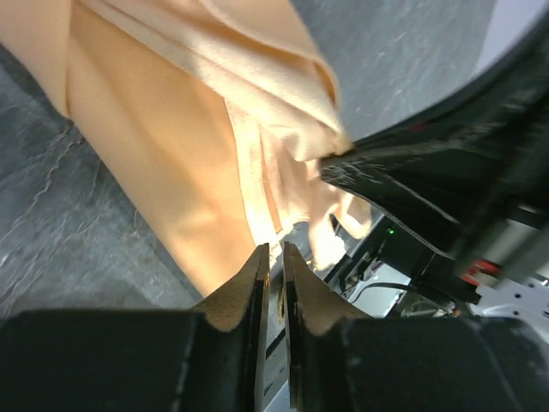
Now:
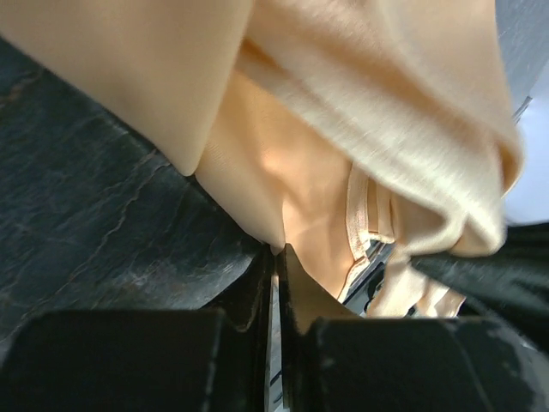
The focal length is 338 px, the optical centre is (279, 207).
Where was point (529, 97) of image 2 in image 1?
hidden
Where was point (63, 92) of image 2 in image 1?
out of view
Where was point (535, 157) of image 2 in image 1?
hidden
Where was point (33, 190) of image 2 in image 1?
out of view
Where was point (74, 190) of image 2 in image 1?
[5, 158]
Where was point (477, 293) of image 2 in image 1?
moved
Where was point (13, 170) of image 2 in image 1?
out of view
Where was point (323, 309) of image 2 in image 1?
on the gripper
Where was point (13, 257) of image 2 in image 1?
out of view
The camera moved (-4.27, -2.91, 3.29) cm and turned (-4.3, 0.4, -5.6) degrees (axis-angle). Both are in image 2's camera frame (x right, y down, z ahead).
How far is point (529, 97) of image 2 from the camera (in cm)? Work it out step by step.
In image 1: hidden, so can't triangulate
Depth by eye: about 52.1 cm
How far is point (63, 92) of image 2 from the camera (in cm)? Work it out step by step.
In image 1: out of view, so can't triangulate
Depth by eye: about 6.0 cm
